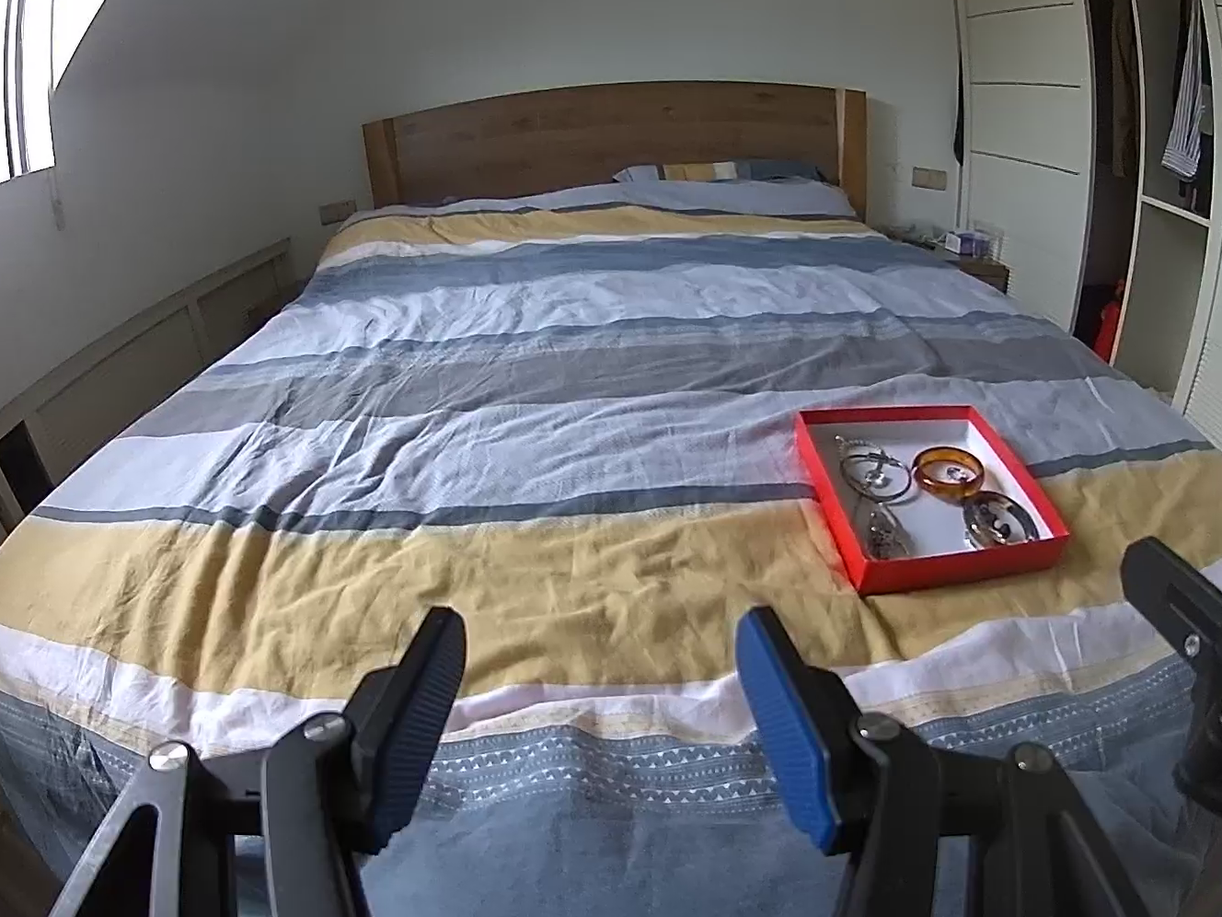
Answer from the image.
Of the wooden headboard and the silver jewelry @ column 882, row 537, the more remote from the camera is the wooden headboard.
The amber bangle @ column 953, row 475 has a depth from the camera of 47 centimetres.
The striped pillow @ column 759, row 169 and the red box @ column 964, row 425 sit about 156 centimetres from each other.
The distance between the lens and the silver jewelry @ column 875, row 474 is 49 centimetres.
